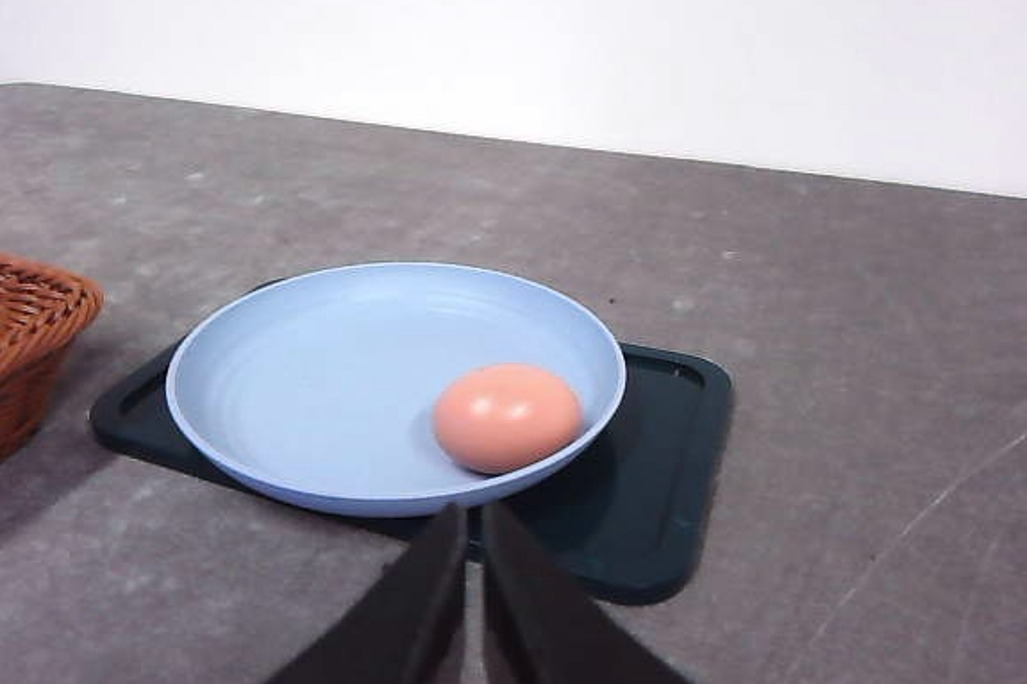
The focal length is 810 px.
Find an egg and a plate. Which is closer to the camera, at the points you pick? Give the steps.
Egg: pixel (504, 415), depth ≈ 30.8 cm
Plate: pixel (306, 386), depth ≈ 37.7 cm
Comparison: 30.8 < 37.7
Answer: egg
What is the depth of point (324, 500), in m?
0.282
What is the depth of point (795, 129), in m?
0.668
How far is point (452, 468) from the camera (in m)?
0.329
